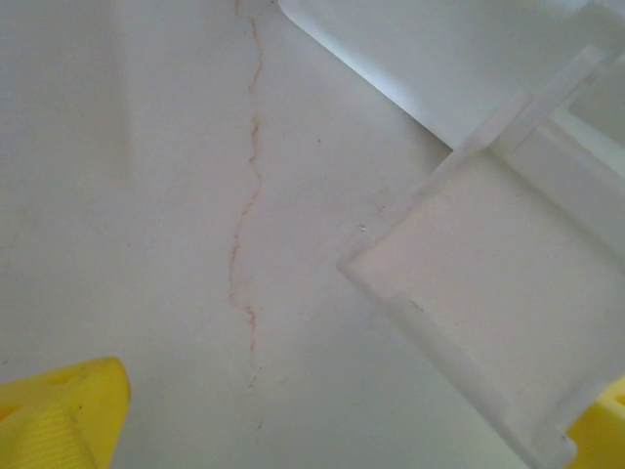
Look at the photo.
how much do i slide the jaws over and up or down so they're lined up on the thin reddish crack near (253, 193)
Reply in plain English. Correction is 0.022 m to the left and 0.029 m up.
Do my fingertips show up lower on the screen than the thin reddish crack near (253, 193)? Yes.
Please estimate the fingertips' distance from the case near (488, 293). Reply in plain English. 0.054 m away.
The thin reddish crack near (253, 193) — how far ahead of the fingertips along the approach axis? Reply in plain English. Something like 0.050 m.
